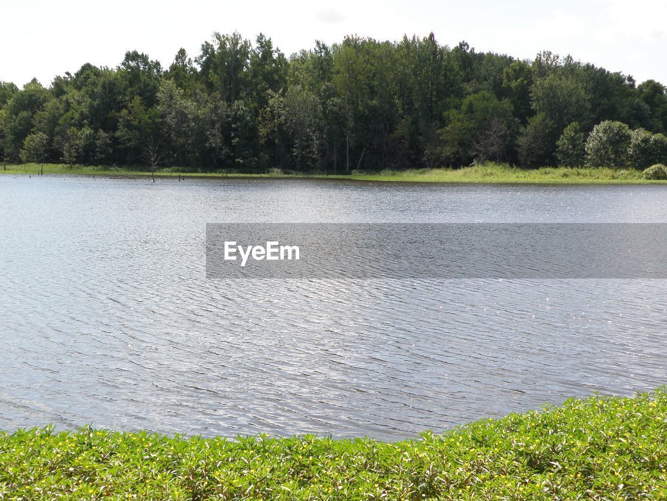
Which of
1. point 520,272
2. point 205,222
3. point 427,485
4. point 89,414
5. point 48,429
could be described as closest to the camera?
point 427,485

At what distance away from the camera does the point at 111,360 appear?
12254 millimetres

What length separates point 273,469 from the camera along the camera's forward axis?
6992 millimetres

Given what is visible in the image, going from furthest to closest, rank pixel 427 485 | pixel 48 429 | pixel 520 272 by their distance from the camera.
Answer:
pixel 520 272
pixel 48 429
pixel 427 485

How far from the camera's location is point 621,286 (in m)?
20.2

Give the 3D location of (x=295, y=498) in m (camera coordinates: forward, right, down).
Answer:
(6.29, -0.37, 2.41)

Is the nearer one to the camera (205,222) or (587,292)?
(587,292)

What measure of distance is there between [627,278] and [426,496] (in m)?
17.4

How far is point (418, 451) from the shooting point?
286 inches

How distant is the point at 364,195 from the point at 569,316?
48294 millimetres

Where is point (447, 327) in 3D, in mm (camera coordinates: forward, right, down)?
(14962, 2624, 1781)

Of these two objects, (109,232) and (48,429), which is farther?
(109,232)

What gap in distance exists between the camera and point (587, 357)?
12790 millimetres

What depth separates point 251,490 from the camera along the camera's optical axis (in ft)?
21.2

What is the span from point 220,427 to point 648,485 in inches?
221

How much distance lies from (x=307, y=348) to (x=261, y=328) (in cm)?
190

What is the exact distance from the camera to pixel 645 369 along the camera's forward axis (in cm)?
1198

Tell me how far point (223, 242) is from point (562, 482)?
2383cm

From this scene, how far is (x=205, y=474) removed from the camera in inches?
266

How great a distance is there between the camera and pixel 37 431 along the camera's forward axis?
8.57 meters

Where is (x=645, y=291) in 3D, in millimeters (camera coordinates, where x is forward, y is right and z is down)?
(19329, 9230, 1210)

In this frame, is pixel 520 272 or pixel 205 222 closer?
pixel 520 272

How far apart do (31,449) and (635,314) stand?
14336mm
